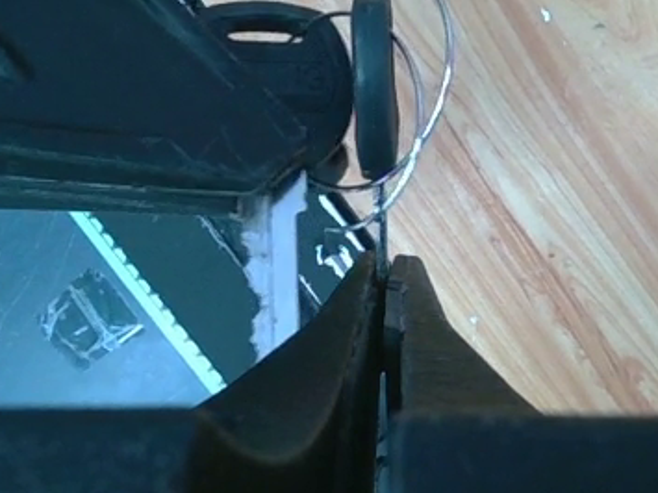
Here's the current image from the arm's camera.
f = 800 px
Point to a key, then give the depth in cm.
373,88, 11.1 centimeters
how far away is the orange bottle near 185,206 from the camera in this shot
I can't see the orange bottle here.
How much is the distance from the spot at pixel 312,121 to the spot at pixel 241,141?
The real-world distance between the spot at pixel 312,121 and the spot at pixel 241,141 is approximately 1.3 centimeters.
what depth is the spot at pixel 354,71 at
The camera sees the spot at pixel 354,71 at a depth of 11.2 centimeters.
